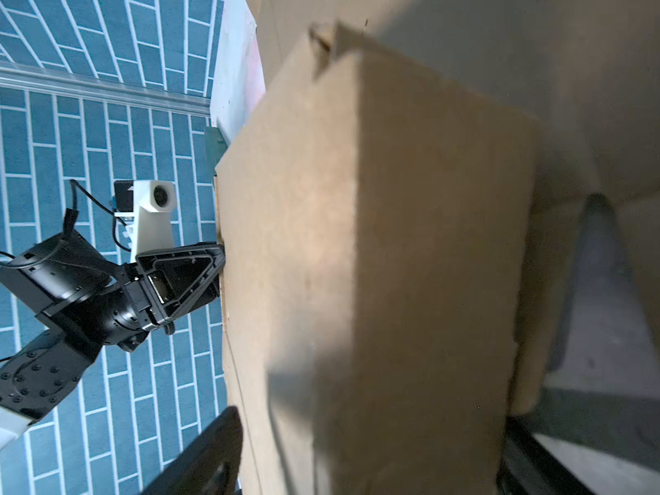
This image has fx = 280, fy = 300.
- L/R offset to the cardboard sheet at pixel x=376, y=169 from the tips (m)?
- Approximately 0.004 m to the right.
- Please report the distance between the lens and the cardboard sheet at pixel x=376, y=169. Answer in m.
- About 0.045 m from the camera.
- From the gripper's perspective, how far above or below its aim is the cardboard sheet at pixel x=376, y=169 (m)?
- Should be 0.079 m up.
